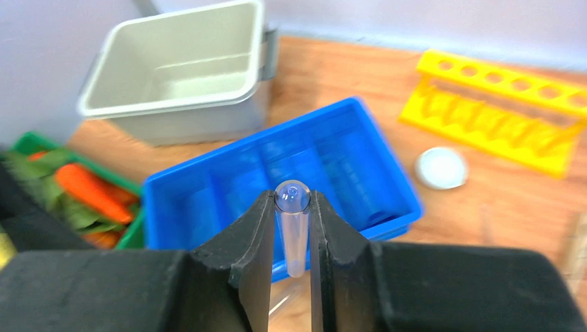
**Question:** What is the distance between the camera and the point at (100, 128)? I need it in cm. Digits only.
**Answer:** 63.9

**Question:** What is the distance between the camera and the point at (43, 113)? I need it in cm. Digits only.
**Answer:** 63.0

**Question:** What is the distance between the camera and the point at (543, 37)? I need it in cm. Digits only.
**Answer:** 47.8

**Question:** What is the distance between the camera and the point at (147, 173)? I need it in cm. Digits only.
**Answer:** 55.7

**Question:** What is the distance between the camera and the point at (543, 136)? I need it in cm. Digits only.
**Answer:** 42.1

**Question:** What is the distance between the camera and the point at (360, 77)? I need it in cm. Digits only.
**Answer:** 55.7

